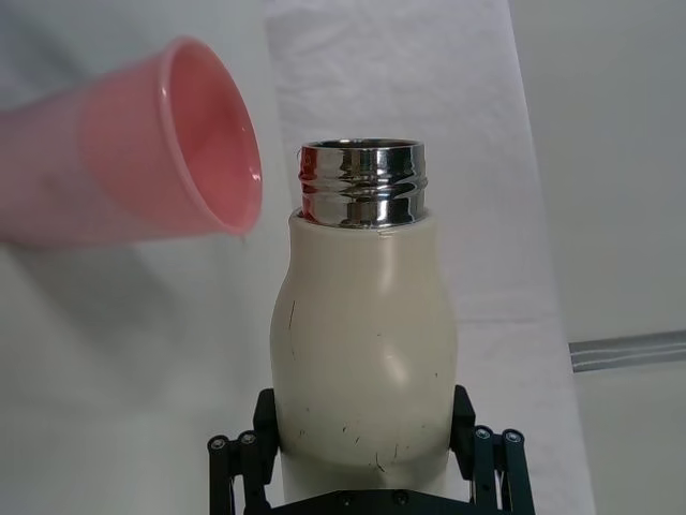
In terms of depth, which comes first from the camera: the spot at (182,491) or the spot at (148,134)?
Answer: spot at (148,134)
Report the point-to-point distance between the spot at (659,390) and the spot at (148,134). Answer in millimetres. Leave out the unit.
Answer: 876
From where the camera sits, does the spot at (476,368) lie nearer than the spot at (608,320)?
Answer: yes
